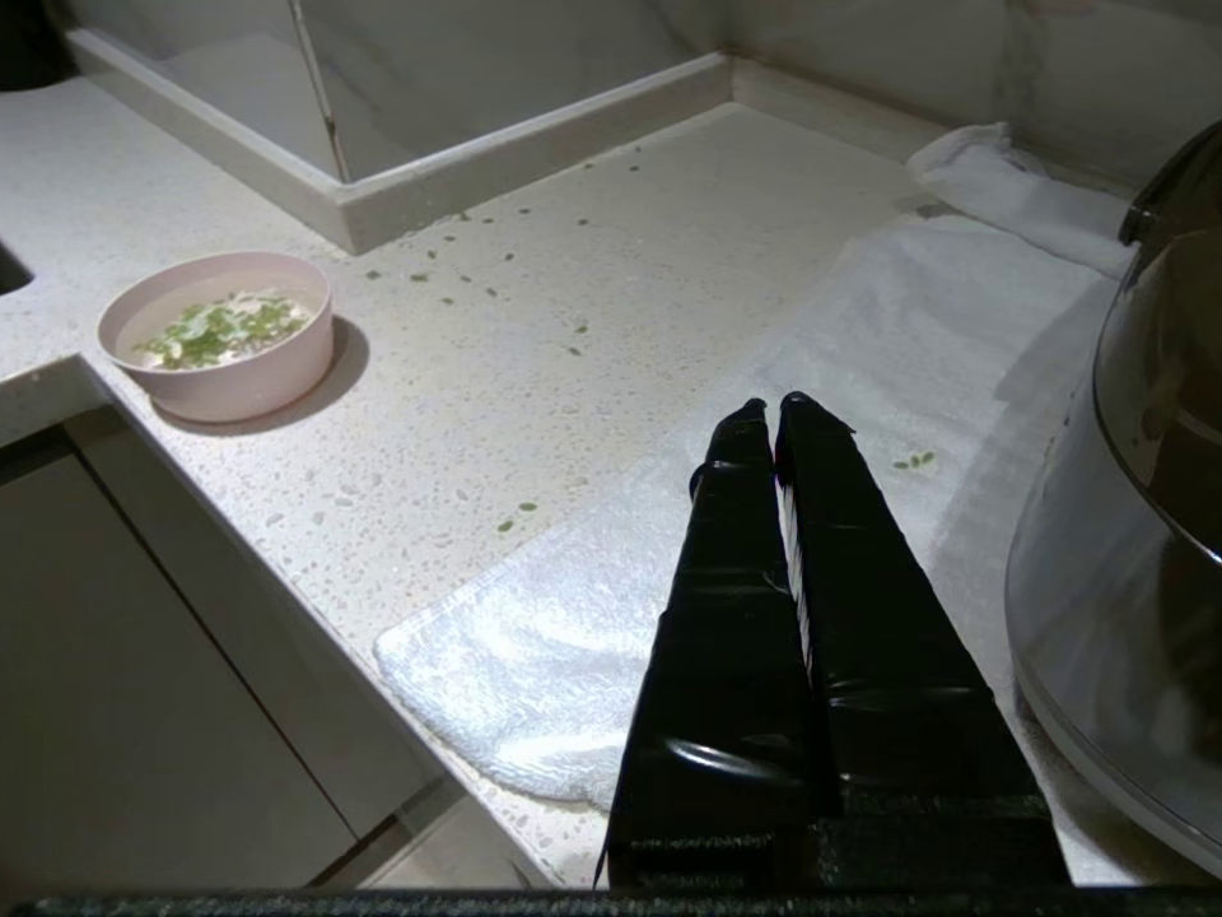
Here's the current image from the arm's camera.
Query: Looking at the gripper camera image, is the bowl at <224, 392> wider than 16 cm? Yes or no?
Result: No
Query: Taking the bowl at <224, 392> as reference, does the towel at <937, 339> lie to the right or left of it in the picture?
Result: Right
